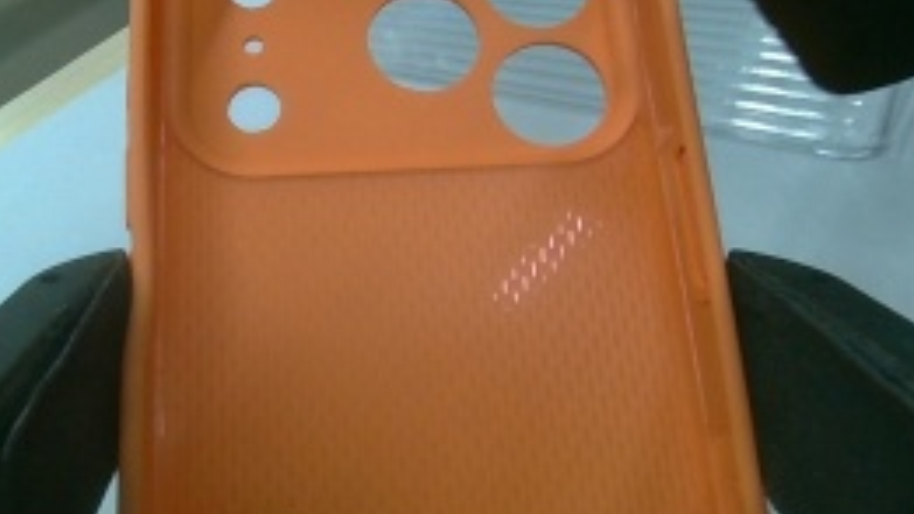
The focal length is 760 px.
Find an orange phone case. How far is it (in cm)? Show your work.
Pixel: (439, 466)
Opposite edges: (134, 255), (719, 255)
Size in pixels = 719 - 134 = 585 px
True size: about 6.8 cm
Depth = focal length * true size / size in pixels = 760 * 6.8 / 585 = 8.8 cm
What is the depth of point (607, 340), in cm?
9.2
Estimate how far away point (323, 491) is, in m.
0.09
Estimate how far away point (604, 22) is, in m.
0.10
